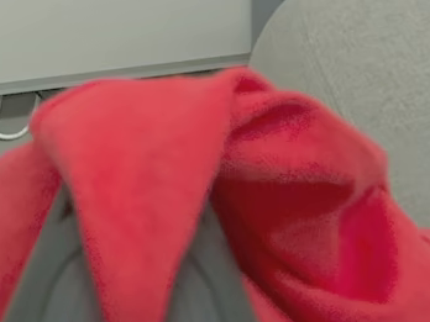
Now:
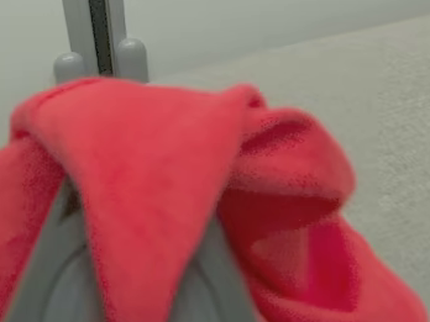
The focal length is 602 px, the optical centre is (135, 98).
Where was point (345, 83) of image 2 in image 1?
out of view
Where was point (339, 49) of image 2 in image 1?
out of view
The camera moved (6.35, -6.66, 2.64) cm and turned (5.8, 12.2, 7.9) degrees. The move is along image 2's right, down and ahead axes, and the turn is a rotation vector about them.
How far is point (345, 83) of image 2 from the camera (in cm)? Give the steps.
In image 1: out of view, so can't triangulate
Depth by eye ≈ 42.3 cm
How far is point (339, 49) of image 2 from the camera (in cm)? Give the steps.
In image 1: out of view, so can't triangulate
Depth by eye ≈ 47.3 cm
